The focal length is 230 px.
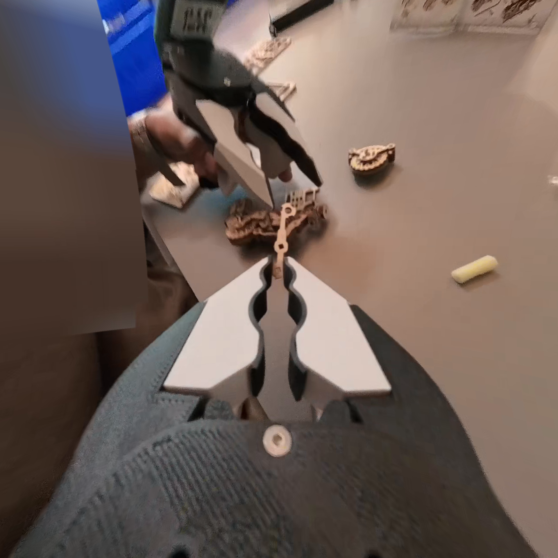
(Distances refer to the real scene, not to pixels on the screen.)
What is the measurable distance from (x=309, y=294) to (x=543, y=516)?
15.5cm

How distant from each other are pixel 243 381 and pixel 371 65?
1.436 feet

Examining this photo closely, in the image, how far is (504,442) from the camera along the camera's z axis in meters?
0.126

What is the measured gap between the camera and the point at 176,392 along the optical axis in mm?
63

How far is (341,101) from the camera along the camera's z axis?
31.3 centimetres

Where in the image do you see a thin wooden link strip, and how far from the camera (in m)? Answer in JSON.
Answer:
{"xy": [282, 229], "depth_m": 0.159}

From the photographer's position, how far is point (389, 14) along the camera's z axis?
0.370 meters

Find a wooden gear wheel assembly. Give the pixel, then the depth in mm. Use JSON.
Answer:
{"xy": [371, 158], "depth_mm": 223}

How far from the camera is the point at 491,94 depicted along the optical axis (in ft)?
0.764

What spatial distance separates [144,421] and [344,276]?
173 mm

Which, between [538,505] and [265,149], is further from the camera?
[265,149]

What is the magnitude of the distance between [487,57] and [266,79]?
31.7cm

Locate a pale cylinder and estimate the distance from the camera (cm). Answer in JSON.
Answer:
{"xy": [474, 268], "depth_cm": 16.1}

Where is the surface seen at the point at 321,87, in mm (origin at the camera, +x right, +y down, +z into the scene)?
(63, -279, 342)

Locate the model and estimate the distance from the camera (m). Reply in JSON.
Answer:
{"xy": [256, 223], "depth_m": 0.234}

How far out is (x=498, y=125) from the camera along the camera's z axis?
0.703ft

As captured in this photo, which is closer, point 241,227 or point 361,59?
point 241,227

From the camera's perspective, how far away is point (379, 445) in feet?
0.161

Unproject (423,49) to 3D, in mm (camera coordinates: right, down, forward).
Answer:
(186, -294, 300)

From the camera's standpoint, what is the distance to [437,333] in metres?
0.159

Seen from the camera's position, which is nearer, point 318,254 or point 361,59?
point 318,254
